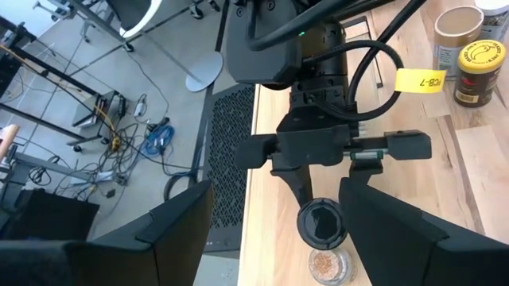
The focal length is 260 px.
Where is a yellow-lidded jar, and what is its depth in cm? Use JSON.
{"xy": [481, 56], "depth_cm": 34.5}
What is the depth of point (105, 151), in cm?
241.1
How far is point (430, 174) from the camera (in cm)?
41.4
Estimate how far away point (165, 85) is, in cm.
238.0
